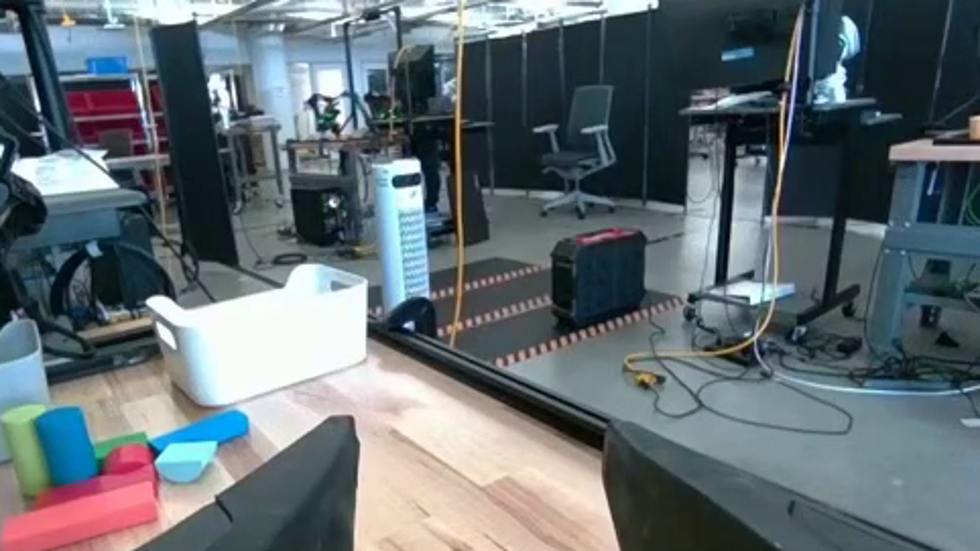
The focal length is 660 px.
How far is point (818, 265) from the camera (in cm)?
344.7
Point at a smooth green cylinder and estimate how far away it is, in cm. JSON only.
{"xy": [17, 419], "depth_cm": 45.3}
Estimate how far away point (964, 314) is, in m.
2.93
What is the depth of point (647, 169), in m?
5.03
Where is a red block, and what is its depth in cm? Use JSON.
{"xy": [39, 531], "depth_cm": 40.6}
